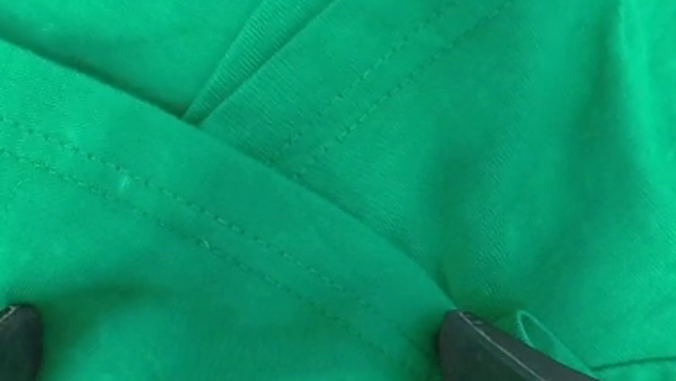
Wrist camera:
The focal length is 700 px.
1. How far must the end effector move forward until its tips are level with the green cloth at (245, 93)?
Roughly 3.1 centimeters.
